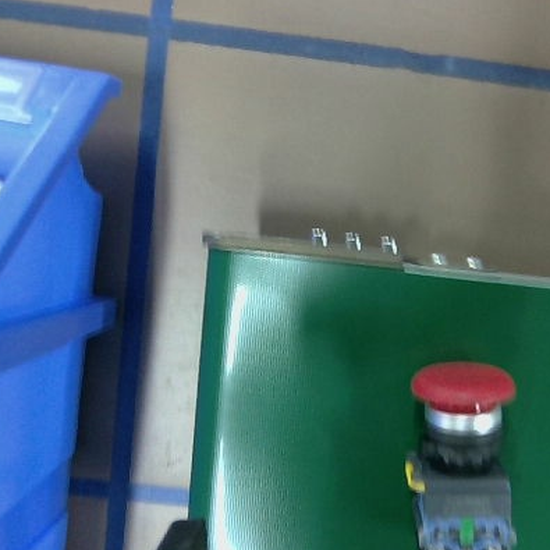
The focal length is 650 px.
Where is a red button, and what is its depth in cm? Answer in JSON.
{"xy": [460, 387], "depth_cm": 25.8}
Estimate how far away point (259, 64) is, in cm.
31.7
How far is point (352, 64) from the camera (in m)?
0.32
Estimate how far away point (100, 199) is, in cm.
31.7
